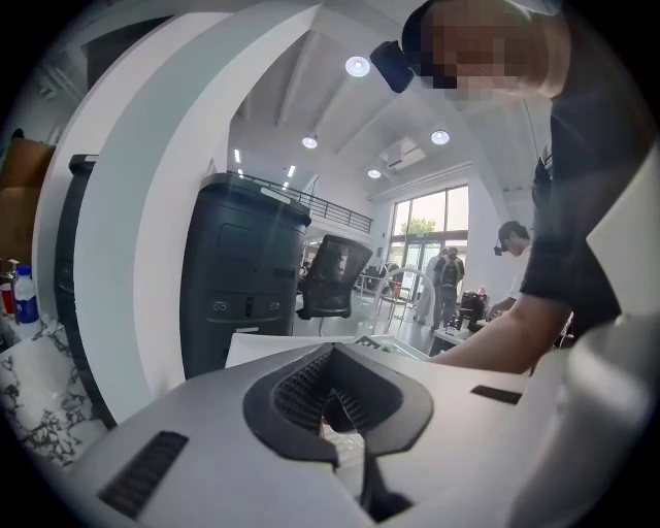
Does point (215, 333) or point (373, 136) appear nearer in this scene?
point (215, 333)

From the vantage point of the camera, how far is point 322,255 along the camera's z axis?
1009 mm

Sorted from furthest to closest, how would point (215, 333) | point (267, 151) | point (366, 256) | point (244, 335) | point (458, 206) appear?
point (267, 151) → point (458, 206) → point (366, 256) → point (215, 333) → point (244, 335)

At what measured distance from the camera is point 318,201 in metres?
5.72

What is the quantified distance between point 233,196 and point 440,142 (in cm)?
531.5

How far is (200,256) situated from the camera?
0.46m

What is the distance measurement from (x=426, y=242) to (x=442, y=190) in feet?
6.23

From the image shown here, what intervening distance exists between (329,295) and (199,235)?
91.1 cm

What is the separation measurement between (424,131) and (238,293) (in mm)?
5456

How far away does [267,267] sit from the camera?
2.052 ft

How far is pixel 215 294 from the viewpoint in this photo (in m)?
0.49

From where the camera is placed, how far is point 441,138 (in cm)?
297.5

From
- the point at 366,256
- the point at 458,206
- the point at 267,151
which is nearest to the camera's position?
the point at 366,256

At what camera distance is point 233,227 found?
1.682 feet

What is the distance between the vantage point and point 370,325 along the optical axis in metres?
0.54

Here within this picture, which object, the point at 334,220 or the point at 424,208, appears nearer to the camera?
the point at 424,208

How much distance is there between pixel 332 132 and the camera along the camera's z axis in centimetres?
449.6

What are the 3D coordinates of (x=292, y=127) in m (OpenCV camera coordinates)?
(-1.394, -5.088, 4.586)

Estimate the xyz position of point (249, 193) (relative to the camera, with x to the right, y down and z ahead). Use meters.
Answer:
(-0.299, -0.262, 0.508)

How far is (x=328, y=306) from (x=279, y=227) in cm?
71.4

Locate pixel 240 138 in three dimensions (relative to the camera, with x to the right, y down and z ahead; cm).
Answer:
(-316.4, -446.8, 418.0)

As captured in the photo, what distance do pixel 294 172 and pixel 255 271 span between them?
6.12m

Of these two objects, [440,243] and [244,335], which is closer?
[244,335]
